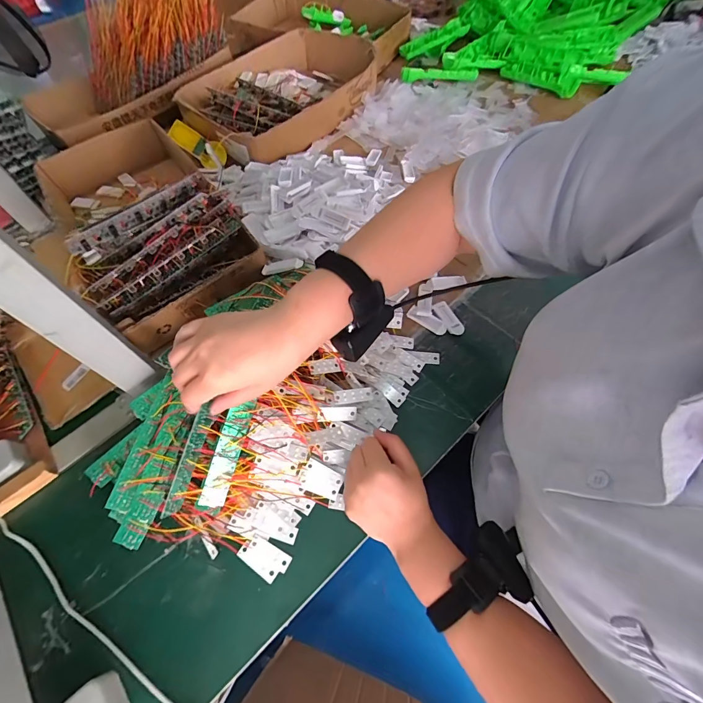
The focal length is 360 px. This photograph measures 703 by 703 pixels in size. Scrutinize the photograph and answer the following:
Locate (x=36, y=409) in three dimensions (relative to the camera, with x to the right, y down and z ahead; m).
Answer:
(-0.416, 0.077, 0.474)

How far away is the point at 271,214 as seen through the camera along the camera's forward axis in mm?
526

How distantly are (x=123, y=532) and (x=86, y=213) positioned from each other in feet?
1.81

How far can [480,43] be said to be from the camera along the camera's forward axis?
0.81 m

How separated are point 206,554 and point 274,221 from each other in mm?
429

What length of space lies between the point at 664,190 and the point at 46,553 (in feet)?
2.03

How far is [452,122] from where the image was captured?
69.6 centimetres

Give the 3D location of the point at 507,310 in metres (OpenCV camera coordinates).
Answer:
(0.221, -0.058, 0.510)

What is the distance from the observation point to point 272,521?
38.9 centimetres

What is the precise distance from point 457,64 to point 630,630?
3.136ft

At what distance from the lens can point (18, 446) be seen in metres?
0.43

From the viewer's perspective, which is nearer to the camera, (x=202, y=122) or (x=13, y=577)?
(x=13, y=577)

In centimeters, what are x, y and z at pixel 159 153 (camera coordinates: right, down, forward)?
(-37.2, -38.3, 69.4)

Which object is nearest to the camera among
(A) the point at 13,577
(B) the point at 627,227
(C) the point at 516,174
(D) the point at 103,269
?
(B) the point at 627,227

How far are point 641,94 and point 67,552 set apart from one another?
0.63 meters

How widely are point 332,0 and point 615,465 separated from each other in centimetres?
124.5

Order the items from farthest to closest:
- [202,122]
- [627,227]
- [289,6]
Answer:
[289,6], [202,122], [627,227]

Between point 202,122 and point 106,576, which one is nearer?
point 106,576

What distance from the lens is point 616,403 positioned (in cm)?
21.9

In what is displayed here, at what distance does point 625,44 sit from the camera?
762 millimetres

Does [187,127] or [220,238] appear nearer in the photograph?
[220,238]

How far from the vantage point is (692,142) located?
7.16 inches

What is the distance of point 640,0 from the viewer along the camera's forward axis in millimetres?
799
